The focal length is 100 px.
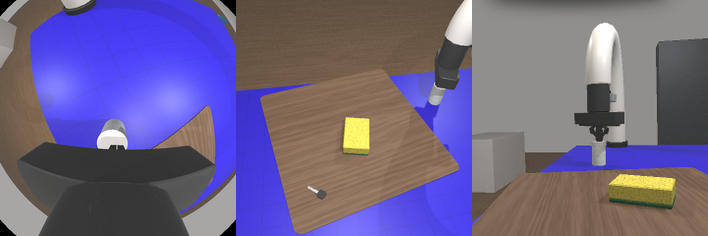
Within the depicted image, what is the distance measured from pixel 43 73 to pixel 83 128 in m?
0.16

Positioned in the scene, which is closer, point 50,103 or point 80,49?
point 80,49

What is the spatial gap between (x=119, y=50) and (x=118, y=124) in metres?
0.14

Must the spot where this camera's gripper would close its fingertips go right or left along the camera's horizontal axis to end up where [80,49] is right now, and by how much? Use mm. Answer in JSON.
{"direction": "left", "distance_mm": 75}

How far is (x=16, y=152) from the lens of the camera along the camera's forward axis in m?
1.03

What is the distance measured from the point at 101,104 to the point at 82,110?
39 mm

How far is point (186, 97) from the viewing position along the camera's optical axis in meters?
0.17

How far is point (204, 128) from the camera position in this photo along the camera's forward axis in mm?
182

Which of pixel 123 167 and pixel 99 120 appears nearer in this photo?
pixel 123 167

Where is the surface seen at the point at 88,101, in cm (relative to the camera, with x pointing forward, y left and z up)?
(17.3, 5.5, 3.2)

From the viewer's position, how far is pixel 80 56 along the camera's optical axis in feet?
0.51

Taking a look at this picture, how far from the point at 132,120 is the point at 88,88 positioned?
0.10 meters

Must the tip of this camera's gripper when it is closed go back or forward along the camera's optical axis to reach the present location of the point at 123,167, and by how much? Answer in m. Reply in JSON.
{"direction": "back", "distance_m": 0.073}

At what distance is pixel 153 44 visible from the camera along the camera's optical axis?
14.9 centimetres

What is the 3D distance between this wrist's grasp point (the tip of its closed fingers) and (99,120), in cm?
7.9

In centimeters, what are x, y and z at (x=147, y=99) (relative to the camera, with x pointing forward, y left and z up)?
(17.2, -5.4, 3.5)

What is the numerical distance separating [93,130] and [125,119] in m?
0.07

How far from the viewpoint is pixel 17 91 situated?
0.82 metres

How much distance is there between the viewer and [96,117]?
179 mm

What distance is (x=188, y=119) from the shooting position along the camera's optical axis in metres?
0.18

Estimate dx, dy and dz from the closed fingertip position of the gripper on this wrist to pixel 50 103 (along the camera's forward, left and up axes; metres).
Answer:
(0.055, 0.145, 0.070)

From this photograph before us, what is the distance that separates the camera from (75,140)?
0.19m

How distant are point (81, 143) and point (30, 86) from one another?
127.8 cm

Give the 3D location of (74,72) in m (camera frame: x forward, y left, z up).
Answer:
(0.162, 0.086, 0.089)

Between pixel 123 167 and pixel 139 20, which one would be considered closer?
pixel 123 167
